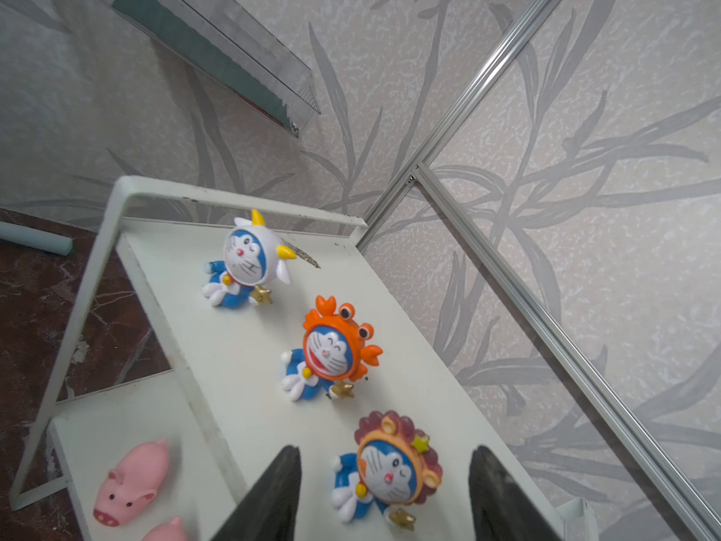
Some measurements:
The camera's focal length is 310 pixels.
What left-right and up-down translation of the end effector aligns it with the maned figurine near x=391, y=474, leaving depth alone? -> That's 5 millimetres to the right and 28 millimetres down.
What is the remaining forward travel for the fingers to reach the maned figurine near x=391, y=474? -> Estimated 14 millimetres.
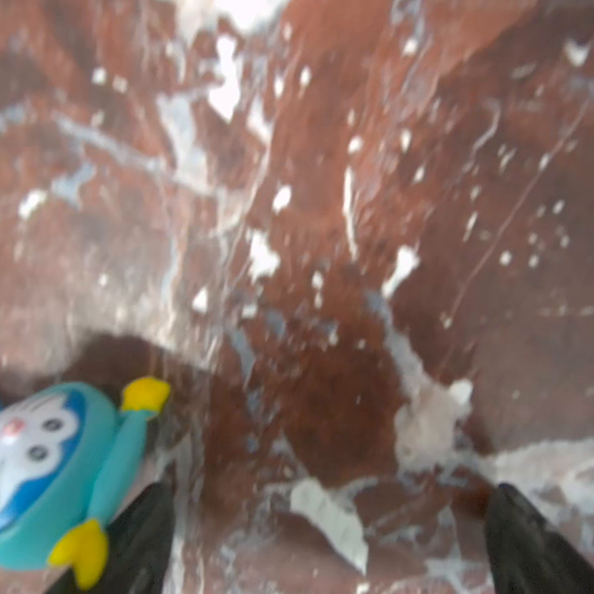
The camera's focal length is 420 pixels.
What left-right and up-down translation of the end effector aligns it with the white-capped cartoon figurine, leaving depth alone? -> That's 50 millimetres to the left and 28 millimetres up.
